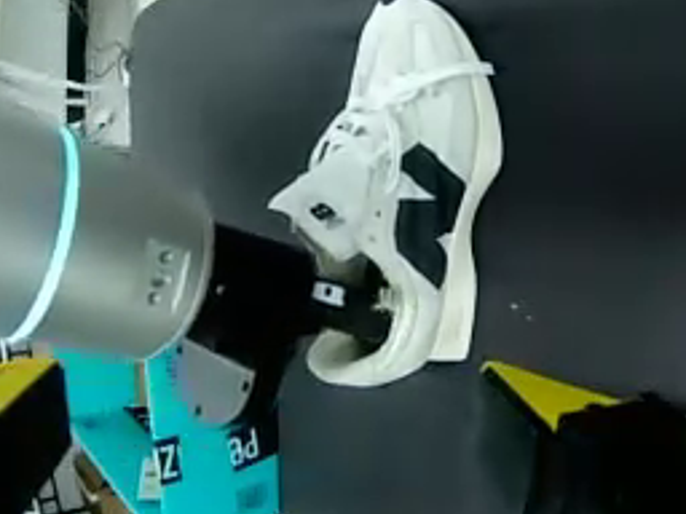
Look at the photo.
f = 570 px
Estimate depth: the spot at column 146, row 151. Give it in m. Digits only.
0.829
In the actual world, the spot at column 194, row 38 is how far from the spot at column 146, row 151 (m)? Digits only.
0.221
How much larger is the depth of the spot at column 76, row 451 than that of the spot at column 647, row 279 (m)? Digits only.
3.021
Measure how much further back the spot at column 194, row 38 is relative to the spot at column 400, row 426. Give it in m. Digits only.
0.176
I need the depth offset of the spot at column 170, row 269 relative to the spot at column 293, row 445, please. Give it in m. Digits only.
-0.414
